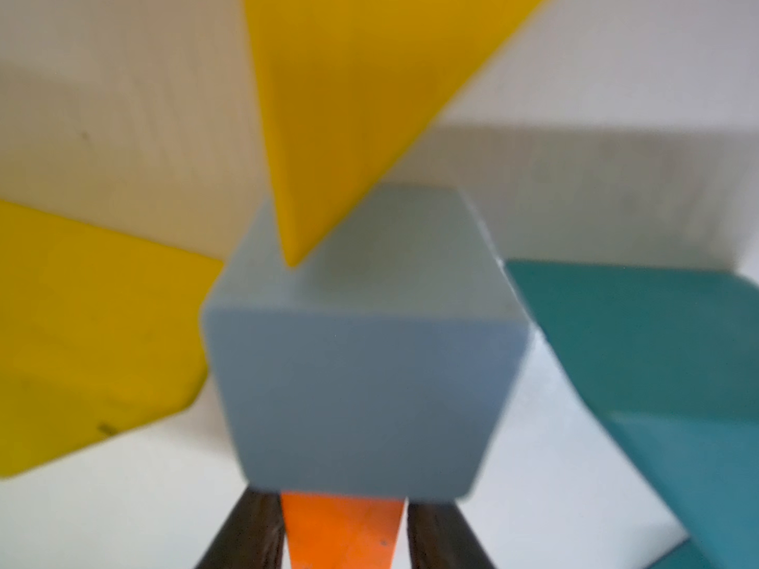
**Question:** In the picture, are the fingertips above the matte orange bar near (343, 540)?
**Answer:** yes

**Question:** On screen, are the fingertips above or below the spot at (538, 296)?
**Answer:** below

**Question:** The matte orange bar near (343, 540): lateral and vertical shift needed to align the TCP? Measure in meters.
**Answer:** left 0.001 and down 0.006

